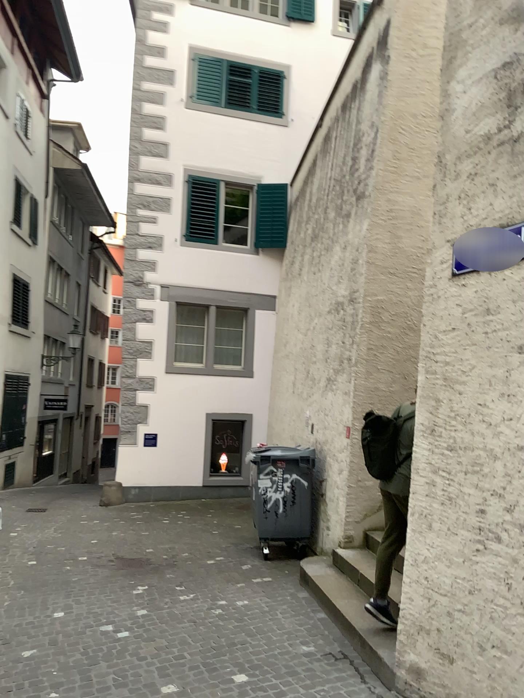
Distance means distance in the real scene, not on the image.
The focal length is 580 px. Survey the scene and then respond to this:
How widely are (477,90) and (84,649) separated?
4740mm

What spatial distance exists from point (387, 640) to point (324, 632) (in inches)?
25.3

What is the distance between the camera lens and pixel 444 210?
12.3ft

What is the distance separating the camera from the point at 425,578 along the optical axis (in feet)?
11.4

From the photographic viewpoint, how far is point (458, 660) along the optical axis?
3176mm

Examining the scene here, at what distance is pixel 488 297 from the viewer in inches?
131

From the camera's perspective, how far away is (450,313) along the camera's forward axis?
360 centimetres

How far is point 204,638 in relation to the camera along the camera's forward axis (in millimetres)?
4469

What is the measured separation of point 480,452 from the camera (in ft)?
10.6

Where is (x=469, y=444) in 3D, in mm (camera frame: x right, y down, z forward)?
(1169, 553, 3305)

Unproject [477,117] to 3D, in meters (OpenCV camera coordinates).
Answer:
(1.32, -1.41, 3.59)

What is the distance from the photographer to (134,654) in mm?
4242

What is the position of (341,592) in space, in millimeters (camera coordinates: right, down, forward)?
(631, 1982, 4719)

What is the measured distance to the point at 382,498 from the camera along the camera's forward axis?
439 cm
